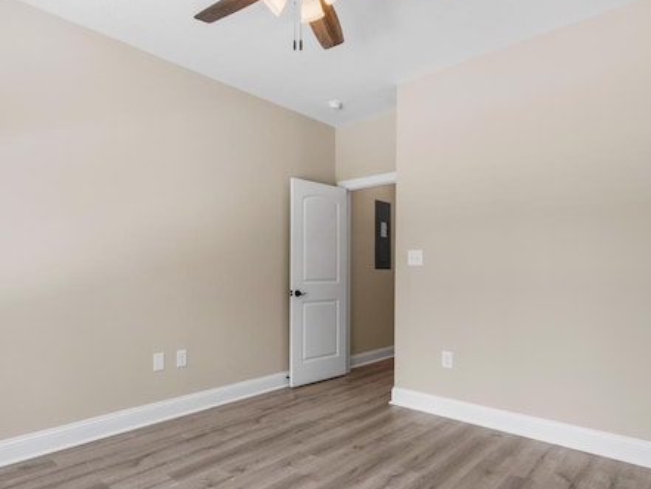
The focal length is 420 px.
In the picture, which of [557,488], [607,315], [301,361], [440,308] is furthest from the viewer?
[301,361]

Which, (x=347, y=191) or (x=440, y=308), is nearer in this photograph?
(x=440, y=308)

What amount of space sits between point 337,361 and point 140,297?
2195 millimetres

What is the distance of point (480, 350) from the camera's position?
10.2 feet

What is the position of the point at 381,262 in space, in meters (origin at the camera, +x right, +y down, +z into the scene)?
(0.68, 0.23, 5.34)

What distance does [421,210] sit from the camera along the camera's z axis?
3512mm

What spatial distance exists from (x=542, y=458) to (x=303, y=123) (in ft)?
11.2

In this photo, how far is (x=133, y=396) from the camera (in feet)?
9.33

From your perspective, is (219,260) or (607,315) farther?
(219,260)

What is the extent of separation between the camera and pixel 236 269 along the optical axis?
3.60 metres

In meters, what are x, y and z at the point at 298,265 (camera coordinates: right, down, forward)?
(-0.26, 0.20, 4.02)

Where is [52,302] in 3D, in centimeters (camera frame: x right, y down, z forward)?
(-168, 35, 247)

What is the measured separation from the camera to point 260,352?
3.75m

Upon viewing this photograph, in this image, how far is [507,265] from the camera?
3.06m

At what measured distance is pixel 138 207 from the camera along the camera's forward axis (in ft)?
9.65

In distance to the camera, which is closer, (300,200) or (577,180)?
(577,180)

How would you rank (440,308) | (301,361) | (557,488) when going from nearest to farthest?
(557,488)
(440,308)
(301,361)

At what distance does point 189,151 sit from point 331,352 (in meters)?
2.37

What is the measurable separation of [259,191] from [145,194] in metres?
1.10

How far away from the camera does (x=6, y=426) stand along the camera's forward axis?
2240 millimetres

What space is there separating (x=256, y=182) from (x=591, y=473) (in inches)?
123

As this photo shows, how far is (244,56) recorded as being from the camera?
3.17 m

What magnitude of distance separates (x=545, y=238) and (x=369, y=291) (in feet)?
7.95
